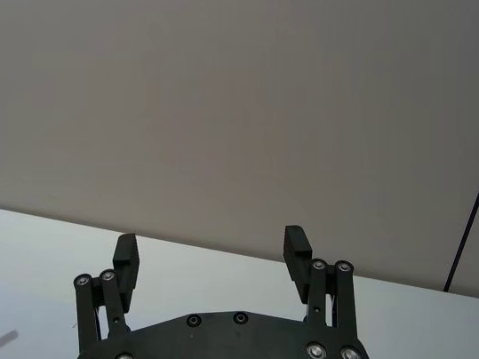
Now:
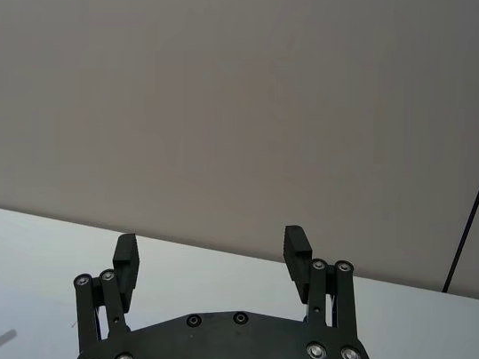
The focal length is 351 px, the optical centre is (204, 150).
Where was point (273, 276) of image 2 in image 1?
[273, 276]
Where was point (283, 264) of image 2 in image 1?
[283, 264]
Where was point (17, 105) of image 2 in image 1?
[16, 105]
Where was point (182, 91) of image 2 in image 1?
[182, 92]
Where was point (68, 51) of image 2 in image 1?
[68, 52]
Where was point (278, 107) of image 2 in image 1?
[278, 108]
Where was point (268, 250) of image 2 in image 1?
[268, 249]
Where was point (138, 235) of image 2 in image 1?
[138, 235]
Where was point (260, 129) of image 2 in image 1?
[260, 129]
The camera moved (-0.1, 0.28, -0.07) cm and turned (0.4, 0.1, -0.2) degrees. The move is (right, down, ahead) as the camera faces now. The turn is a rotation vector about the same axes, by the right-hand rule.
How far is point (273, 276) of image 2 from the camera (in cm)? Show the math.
Match in image 1: (273, 276)
Lens distortion: small
Without the rotation = (273, 276) rotated by (-0.4, -0.1, 0.2) degrees = (272, 279)
Disparity in y = 279 - 276 = 3 px, too small to triangulate
Estimated depth ≈ 38.6 cm
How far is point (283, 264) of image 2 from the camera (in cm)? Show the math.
Match in image 1: (283, 264)
Lens distortion: small
Without the rotation = (283, 264) rotated by (-0.4, -0.1, 0.2) degrees = (282, 267)
Disparity in y = 267 - 264 = 3 px, too small to triangulate
Estimated depth ≈ 40.3 cm
